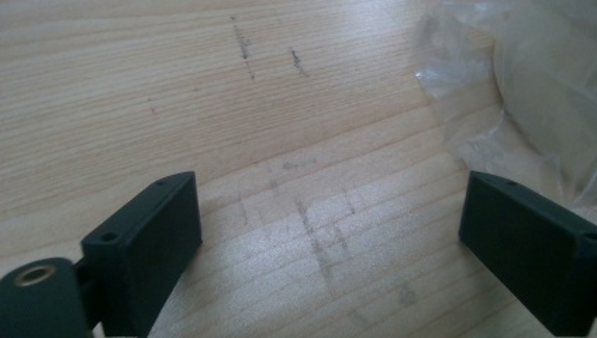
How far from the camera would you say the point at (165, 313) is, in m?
0.090 m
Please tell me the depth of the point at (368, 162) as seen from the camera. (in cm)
11.4 cm
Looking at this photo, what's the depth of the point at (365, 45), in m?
0.140 m
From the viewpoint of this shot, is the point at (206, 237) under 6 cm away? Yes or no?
no
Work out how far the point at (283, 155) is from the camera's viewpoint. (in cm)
11.4 cm
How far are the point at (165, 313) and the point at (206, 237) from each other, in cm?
2.5 cm
